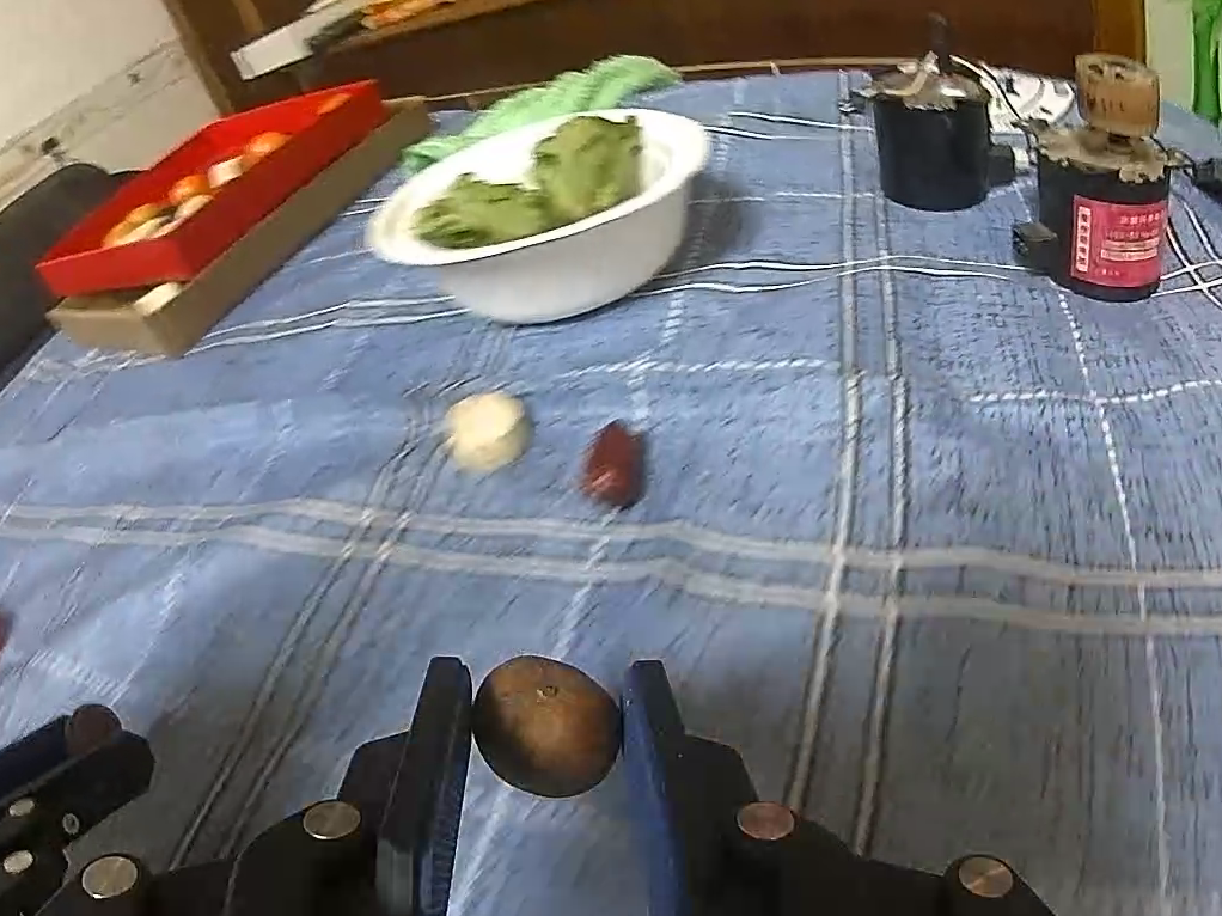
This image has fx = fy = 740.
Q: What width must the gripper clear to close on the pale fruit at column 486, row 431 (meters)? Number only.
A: 0.029
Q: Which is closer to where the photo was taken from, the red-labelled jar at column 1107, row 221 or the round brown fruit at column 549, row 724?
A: round brown fruit
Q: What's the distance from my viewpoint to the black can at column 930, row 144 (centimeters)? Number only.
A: 25.9
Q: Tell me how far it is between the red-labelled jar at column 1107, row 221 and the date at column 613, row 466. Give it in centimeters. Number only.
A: 20.4
